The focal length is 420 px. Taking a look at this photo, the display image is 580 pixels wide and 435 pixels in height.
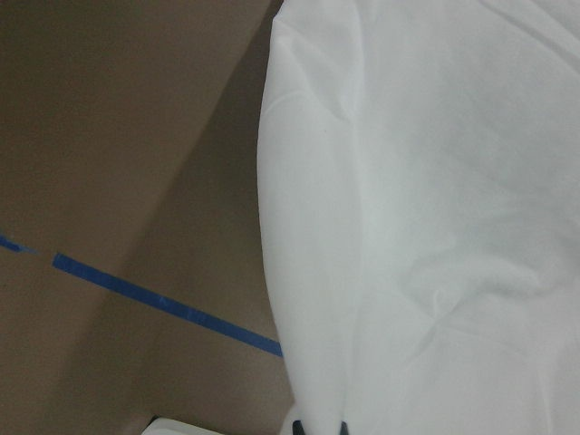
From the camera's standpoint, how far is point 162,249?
29.2 centimetres

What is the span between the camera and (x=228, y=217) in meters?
0.30

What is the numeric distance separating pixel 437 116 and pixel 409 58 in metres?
0.05

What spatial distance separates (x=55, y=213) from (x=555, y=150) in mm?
366

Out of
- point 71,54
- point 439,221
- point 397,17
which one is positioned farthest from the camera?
point 439,221

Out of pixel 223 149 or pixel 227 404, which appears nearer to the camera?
pixel 223 149

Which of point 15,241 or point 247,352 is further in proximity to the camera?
point 247,352

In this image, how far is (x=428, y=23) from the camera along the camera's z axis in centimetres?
29.0

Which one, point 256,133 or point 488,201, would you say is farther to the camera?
point 488,201

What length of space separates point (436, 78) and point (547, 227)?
14.8 centimetres

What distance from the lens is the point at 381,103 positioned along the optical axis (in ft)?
0.97

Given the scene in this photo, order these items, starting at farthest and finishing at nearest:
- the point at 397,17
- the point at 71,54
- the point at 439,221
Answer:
the point at 439,221
the point at 397,17
the point at 71,54

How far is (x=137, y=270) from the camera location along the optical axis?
291 mm

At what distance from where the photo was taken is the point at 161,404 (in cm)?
30.3

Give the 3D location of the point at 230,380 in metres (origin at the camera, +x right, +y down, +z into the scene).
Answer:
(-0.045, 0.119, 0.314)

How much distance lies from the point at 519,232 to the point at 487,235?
0.094ft

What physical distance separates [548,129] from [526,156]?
0.03 metres

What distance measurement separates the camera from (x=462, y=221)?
0.32 metres

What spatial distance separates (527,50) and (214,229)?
0.27 metres

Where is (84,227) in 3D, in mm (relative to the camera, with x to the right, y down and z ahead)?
(-137, 5, 281)

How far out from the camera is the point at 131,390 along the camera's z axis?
0.30 m

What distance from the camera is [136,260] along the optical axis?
29.0 centimetres

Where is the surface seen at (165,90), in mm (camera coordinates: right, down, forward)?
(-81, -85, 275)
